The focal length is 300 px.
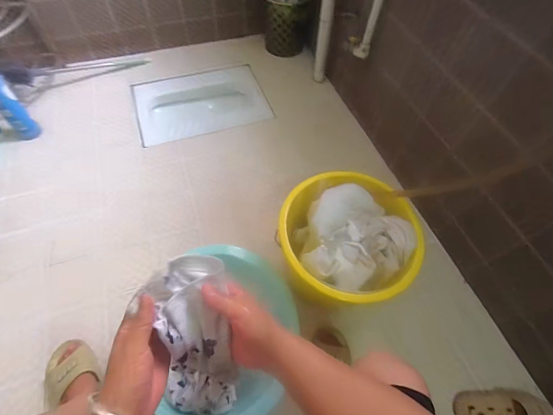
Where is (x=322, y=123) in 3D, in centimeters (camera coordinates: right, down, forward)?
(19.8, -36.0, 129.0)

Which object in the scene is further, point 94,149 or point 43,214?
point 94,149

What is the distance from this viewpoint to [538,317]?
0.727m

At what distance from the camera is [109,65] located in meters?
1.383

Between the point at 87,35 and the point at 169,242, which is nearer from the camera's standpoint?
the point at 169,242

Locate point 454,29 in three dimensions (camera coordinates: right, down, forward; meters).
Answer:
(0.451, -0.451, 0.765)

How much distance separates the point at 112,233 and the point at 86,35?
3.114 feet

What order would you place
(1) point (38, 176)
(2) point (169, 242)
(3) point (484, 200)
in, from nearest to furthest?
(3) point (484, 200) → (2) point (169, 242) → (1) point (38, 176)

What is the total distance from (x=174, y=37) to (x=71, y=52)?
0.450 metres

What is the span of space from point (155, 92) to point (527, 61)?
1.312 metres

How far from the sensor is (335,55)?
4.225 ft

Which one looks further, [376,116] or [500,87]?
[376,116]

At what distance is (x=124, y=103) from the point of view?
4.253ft

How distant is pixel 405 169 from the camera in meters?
1.104

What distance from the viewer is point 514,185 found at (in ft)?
2.310

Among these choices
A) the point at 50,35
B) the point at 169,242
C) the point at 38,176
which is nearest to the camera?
the point at 169,242

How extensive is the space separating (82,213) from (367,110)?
1115 millimetres

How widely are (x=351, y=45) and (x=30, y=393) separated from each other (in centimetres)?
148.5

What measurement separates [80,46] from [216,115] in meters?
0.657

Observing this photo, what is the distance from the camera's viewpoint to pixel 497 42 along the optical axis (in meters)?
0.663

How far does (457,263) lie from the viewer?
0.937 m

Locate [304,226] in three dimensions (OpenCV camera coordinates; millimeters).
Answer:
(68, 45, 733)

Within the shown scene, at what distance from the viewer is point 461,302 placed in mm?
882
